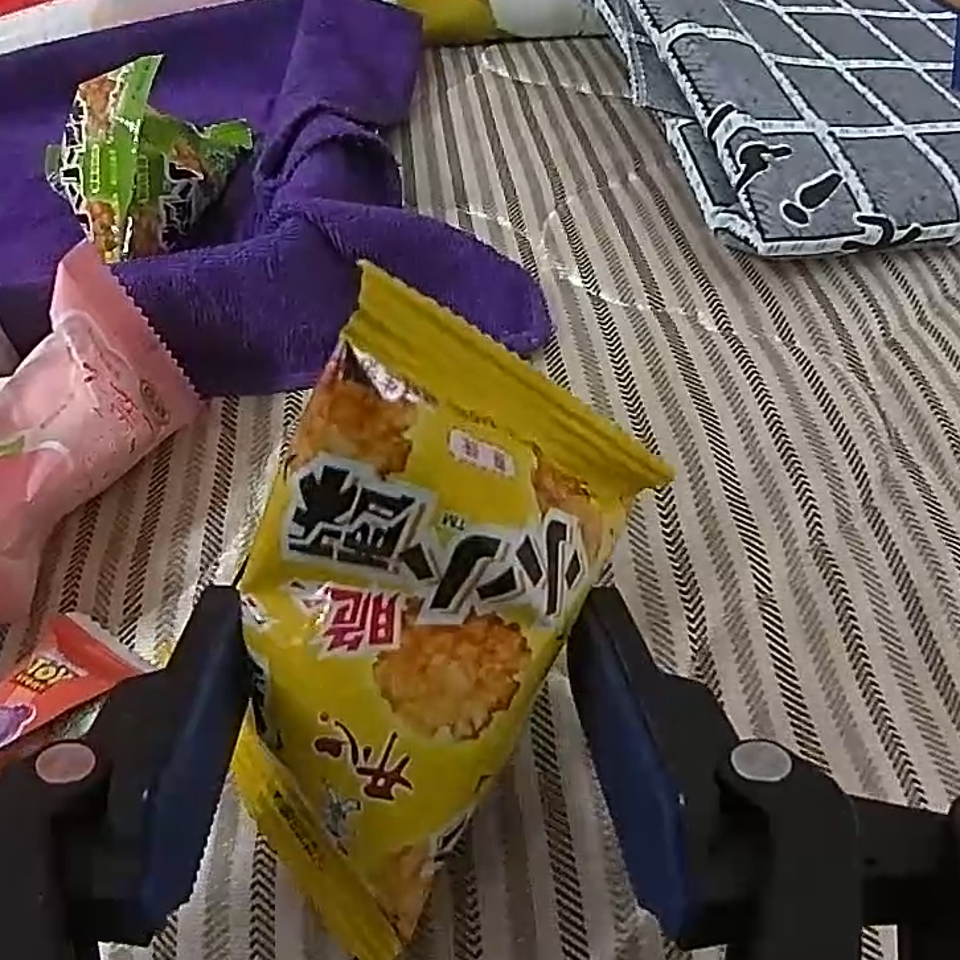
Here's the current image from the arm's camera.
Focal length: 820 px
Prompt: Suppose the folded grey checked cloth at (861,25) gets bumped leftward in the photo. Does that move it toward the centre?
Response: yes

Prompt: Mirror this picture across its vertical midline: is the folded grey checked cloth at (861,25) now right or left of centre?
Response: left

